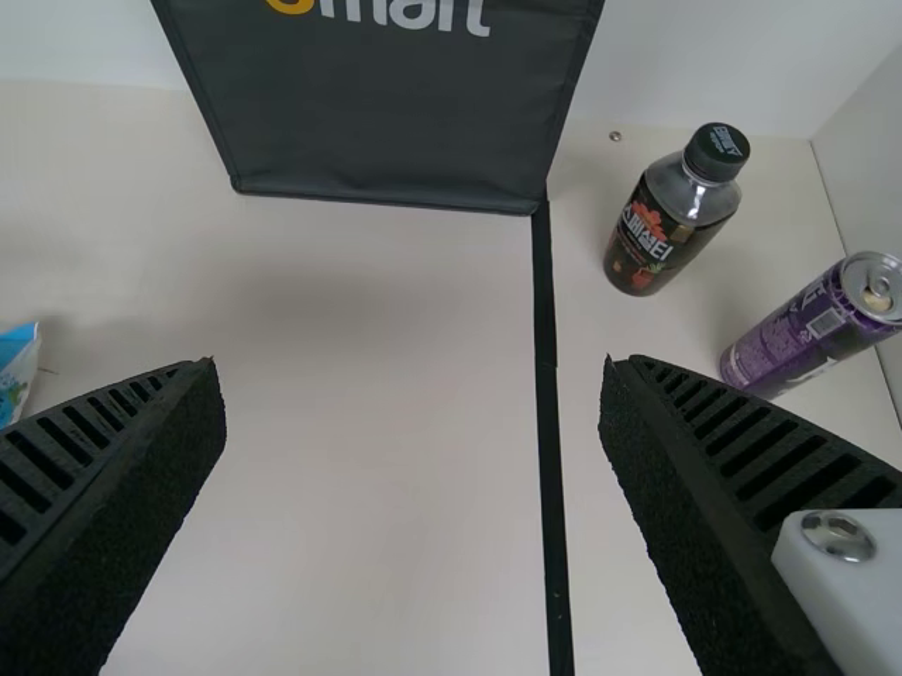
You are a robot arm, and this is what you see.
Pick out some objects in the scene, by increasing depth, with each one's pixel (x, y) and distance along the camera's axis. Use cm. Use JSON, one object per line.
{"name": "purple can", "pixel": [856, 304], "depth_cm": 34.7}
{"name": "dark plastic bottle", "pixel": [684, 199], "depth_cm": 40.3}
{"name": "blue plastic packet", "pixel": [20, 345], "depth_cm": 40.5}
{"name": "black fabric bag", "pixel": [430, 103], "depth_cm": 42.9}

